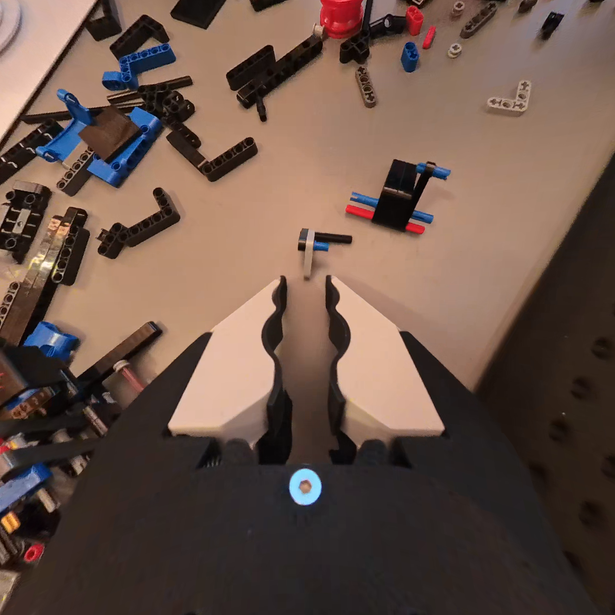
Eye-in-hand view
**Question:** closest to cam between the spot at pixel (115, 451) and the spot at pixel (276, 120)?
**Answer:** spot at pixel (115, 451)

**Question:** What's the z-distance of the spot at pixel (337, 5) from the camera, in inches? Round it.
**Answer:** 7

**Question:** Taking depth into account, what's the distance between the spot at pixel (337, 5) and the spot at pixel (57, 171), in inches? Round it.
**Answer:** 9

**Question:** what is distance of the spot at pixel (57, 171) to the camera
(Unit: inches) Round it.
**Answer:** 7

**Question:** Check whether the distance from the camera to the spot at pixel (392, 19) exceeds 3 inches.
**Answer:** yes

